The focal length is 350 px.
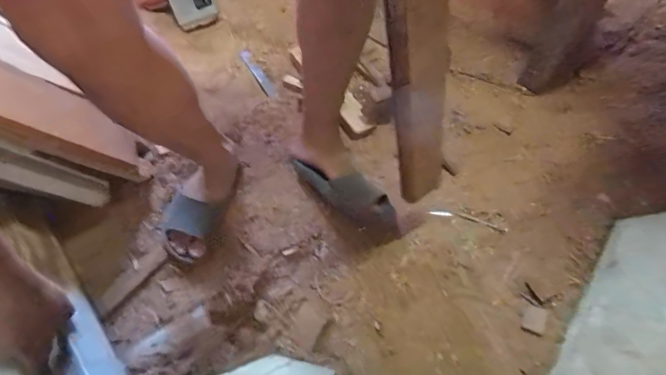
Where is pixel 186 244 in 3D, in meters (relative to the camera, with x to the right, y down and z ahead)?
(-0.294, 0.115, 0.694)

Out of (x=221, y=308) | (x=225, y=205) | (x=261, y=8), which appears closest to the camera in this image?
(x=221, y=308)

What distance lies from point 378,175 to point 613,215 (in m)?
0.478

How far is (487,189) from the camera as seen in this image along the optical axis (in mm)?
768

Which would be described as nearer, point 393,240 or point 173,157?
point 393,240

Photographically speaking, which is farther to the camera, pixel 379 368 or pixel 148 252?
pixel 148 252

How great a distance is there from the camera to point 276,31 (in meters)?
1.012

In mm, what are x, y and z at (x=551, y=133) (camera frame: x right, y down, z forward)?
(524, -130, 831)

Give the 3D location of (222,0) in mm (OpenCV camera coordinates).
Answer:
(-333, -565, 1045)

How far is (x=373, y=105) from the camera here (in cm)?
86.9

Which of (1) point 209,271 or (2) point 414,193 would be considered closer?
(2) point 414,193

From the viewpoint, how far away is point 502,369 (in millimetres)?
604

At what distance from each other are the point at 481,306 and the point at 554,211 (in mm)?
272

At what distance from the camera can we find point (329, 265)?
0.694m

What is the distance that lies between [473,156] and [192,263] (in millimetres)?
664

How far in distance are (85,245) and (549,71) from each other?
114.7cm

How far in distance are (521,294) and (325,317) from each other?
0.373m

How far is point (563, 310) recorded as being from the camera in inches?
24.89

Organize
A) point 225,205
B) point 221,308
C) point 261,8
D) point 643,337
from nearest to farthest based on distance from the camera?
point 643,337
point 221,308
point 225,205
point 261,8

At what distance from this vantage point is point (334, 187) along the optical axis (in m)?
0.763

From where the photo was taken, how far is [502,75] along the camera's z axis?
906 millimetres

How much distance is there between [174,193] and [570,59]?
3.310 feet

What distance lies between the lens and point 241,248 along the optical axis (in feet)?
2.309
